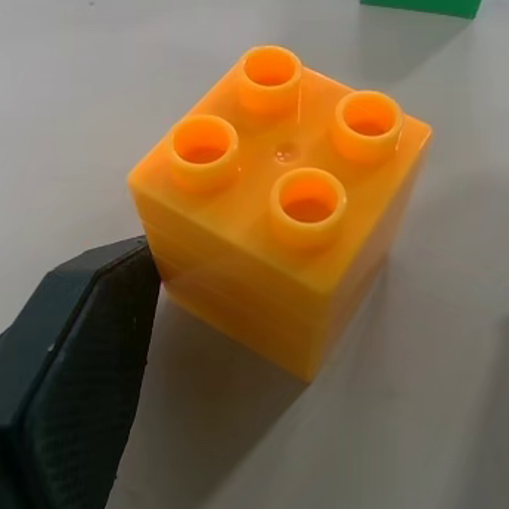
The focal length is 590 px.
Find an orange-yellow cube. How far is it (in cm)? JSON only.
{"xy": [270, 198], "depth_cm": 7.3}
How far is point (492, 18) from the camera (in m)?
0.152
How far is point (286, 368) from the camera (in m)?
0.099
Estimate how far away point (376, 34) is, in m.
0.149
